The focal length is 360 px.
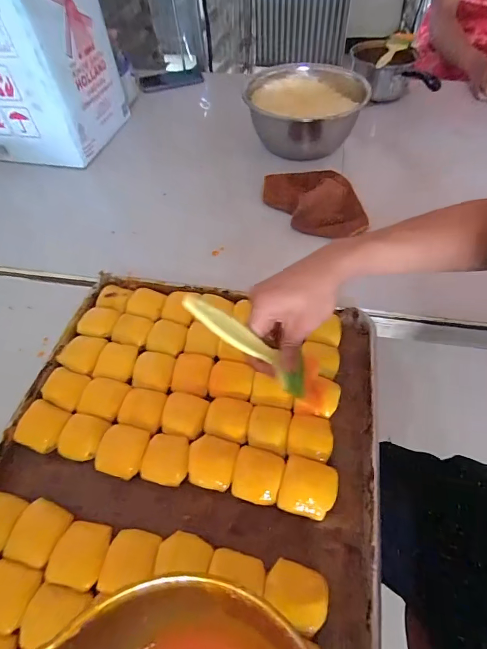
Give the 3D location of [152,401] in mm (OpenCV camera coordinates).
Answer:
(-107, 90, 431)

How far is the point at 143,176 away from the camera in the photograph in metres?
0.90

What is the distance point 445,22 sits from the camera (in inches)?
38.77

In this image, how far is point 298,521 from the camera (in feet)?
1.22

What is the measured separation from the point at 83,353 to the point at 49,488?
0.15 meters

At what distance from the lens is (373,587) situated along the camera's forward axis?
1.047 ft

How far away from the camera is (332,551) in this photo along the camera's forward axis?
0.35 meters

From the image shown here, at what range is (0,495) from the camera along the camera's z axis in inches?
15.14

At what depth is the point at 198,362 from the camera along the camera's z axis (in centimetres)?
45.8

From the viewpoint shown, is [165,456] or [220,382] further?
[220,382]

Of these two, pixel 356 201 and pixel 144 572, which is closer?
pixel 144 572

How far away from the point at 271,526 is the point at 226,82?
43.40 inches

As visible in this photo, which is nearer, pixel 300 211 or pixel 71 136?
pixel 300 211

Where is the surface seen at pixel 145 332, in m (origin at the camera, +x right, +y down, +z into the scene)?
(-0.131, 0.010, 0.485)

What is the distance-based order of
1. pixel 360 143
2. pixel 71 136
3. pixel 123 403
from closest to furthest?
pixel 123 403
pixel 71 136
pixel 360 143

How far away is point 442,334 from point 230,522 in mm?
379

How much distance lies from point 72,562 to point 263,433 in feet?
0.70

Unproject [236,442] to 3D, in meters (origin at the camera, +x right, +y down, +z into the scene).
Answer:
(-0.007, 0.128, 0.399)

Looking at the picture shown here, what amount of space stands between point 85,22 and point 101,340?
59.3 cm

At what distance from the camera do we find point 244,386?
0.43 m

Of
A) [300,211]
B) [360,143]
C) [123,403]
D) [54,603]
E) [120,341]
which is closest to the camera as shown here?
[54,603]

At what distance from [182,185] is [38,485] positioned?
2.426 ft

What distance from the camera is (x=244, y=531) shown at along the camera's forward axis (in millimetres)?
367
